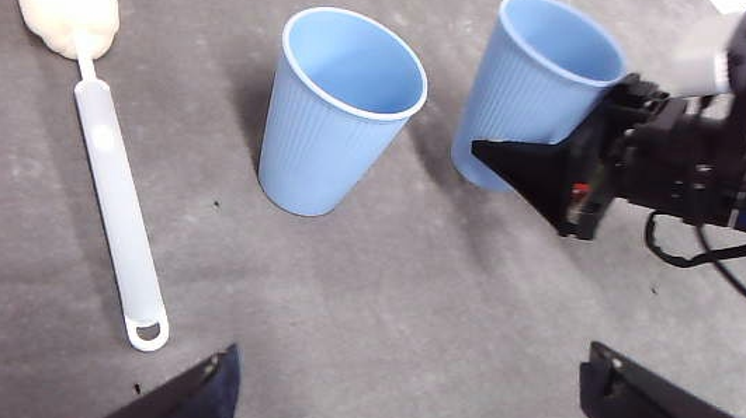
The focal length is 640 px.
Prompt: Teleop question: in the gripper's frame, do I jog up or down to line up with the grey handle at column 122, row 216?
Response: Down.

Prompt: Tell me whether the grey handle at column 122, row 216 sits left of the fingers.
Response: Yes.

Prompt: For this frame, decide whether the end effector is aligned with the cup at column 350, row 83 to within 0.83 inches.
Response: No.

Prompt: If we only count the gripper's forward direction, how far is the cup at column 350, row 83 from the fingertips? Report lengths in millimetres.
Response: Around 291 millimetres.

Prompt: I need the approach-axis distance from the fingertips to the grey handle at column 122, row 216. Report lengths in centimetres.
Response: Around 20.0 centimetres.

